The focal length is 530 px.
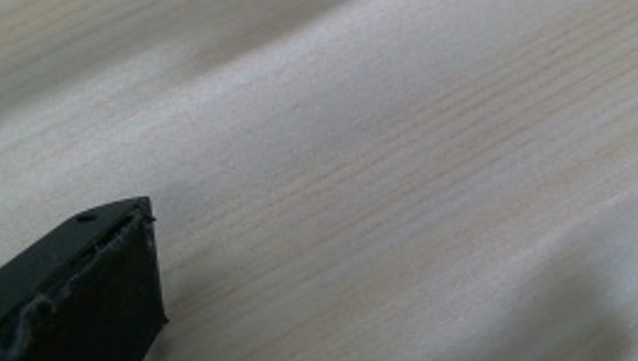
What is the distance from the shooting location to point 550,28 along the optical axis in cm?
12.0

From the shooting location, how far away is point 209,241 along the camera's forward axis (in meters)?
0.109

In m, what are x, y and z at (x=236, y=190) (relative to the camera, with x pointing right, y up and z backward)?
(-0.017, -0.002, -0.112)

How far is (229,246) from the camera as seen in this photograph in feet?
0.357

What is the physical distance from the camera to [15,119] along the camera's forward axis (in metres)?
0.116

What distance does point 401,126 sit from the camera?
0.376ft

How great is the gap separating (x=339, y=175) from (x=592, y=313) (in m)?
0.059

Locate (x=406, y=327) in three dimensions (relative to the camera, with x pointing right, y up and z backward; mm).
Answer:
(17, -29, -104)

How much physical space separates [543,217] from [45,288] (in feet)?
0.298

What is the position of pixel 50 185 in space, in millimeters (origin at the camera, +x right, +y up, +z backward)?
(-54, -1, -113)

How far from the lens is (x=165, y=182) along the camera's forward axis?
4.42 inches

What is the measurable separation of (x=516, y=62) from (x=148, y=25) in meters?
0.083

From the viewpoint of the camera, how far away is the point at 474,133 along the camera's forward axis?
0.373 feet

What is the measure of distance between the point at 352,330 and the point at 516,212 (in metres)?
0.042

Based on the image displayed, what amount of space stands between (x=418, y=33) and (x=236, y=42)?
41 millimetres

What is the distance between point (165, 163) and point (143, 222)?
3.0 cm

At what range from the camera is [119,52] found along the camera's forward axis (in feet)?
0.393

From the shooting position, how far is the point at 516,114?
4.52 inches
